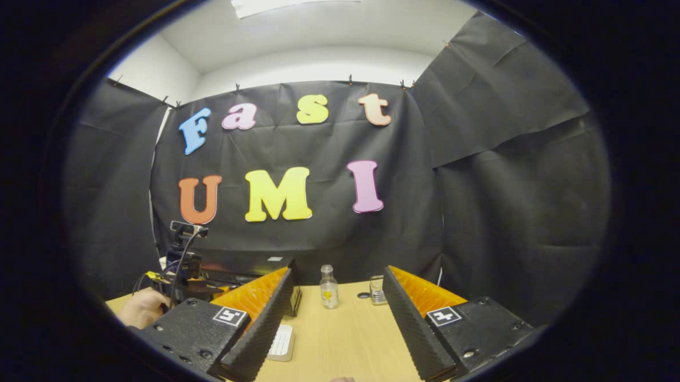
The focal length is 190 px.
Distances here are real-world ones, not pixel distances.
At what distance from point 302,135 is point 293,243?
677 mm

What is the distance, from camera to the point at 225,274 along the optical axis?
1.539 ft

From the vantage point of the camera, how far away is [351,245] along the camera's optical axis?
2.948ft

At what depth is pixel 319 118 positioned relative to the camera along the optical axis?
104.6 centimetres

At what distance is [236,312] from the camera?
0.062 m

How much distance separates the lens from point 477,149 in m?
0.646

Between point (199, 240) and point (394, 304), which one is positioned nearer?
point (394, 304)

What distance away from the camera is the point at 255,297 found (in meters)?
0.091

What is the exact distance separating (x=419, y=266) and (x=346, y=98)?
4.221ft

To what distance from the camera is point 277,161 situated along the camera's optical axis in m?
0.952

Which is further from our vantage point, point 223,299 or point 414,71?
point 414,71

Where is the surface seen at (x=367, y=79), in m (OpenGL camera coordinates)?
(0.225, 1.024, -1.216)

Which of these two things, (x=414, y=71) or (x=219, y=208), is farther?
(x=414, y=71)

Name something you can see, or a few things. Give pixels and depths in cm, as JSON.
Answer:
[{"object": "bottle", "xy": [328, 286], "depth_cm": 55.0}, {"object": "oven", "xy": [242, 272], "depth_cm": 48.5}]

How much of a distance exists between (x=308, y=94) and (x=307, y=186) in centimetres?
73.4

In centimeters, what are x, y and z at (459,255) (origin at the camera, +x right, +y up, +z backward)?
(60.6, -36.0, -72.9)

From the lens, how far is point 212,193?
0.853 m

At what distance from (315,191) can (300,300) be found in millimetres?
599
